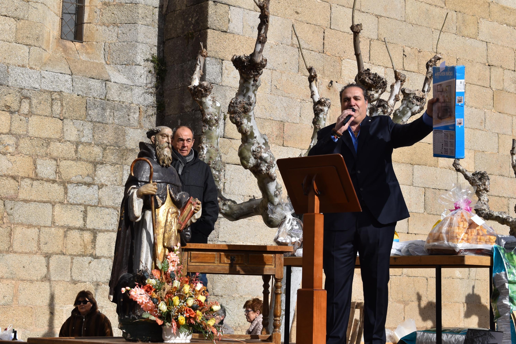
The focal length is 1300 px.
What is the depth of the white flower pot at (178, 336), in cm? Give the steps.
Edge pixels: (162, 334), (191, 334)
Actual span ≈ 17.1 cm
Apparent span = 191 − 162 = 29 px
Depth = focal length × actual span / apparent span = 1300 × 17.1 / 29 = 766.6 cm
